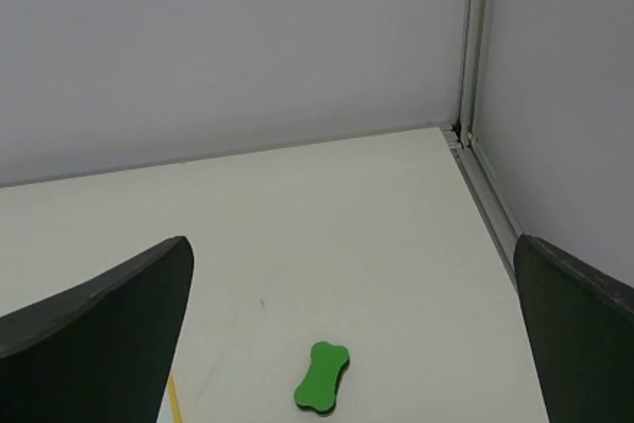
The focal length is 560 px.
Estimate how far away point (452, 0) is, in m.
0.784
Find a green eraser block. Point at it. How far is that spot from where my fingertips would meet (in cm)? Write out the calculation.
Where the fingertips would meet: pixel (350, 249), depth ≈ 14.9 cm
Green eraser block: pixel (317, 392), depth ≈ 55.9 cm
Forward = object depth − fingertip depth = 55.9 − 14.9 = 41.0 cm
Right of the fingertips ≈ -3.7 cm
Down from the fingertips ≈ 19.1 cm
Distance = √(forward² + right² + down²) = √(41.0² + (-3.7)² + 19.1²) = 45.4 cm
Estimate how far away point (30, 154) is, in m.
0.828
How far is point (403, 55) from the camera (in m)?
0.826
